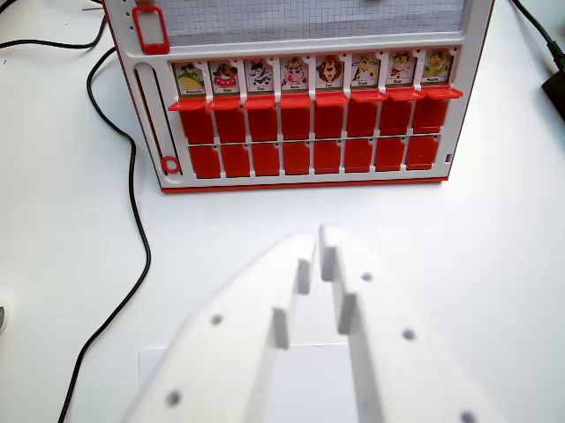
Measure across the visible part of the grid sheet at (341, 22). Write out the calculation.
True span ≈ 23.7 cm
Endpoints: (167, 22), (461, 22)
Span in the image = 461 - 167 = 294 px
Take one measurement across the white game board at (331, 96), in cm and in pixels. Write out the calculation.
True span ≈ 30.3 cm
Endpoints: (131, 96), (470, 96)
Span in the image = 470 - 131 = 339 px
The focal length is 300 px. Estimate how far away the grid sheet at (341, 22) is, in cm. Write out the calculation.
Distance = focal length · true span / span in the image = 300 · 23.7 / 294 = 24.2 cm
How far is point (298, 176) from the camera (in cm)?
32.3
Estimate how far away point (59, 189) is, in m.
0.340
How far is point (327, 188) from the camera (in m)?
0.333
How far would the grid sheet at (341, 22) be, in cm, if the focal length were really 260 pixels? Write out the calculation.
Distance = focal length · true span / span in the image = 260 · 23.7 / 294 = 21.0 cm
